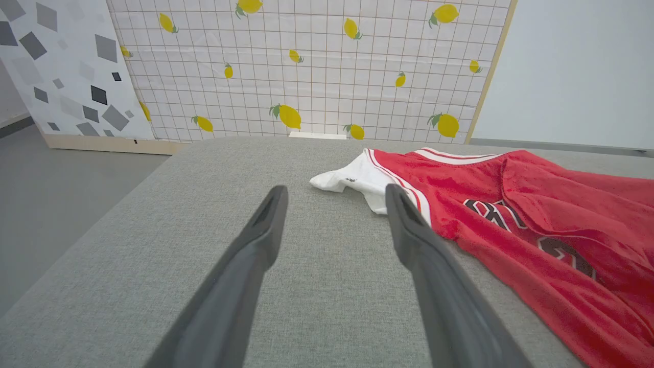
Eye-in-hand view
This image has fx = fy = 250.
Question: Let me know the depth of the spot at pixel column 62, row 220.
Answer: 75.6 cm.

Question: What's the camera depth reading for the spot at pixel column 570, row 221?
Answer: 21.6 cm.

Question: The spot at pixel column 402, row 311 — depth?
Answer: 18.5 cm.

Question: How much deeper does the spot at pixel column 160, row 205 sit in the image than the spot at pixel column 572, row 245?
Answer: 7.3 cm.

